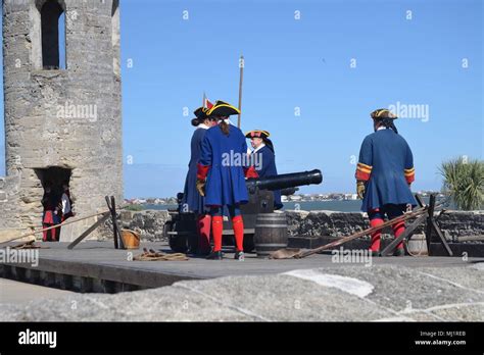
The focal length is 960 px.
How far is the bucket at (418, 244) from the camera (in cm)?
1163.3
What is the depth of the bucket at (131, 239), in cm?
1472.7
